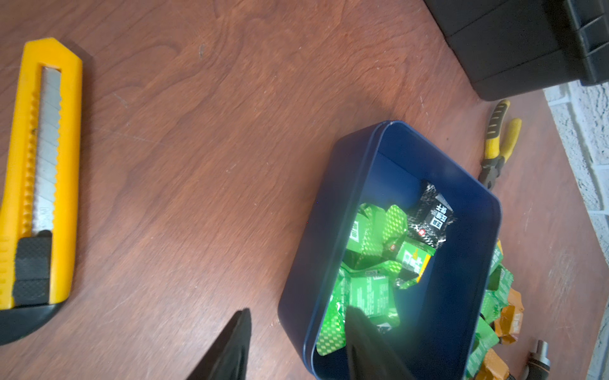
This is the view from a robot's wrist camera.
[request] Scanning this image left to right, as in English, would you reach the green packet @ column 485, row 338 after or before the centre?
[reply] after
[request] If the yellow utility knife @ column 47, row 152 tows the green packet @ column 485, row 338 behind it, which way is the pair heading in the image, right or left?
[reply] left
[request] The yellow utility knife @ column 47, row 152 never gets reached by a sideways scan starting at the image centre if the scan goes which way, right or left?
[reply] right
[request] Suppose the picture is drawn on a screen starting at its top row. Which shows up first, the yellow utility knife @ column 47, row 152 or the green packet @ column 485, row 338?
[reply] the yellow utility knife
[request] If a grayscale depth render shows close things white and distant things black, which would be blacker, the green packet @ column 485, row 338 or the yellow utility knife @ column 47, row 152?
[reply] the green packet
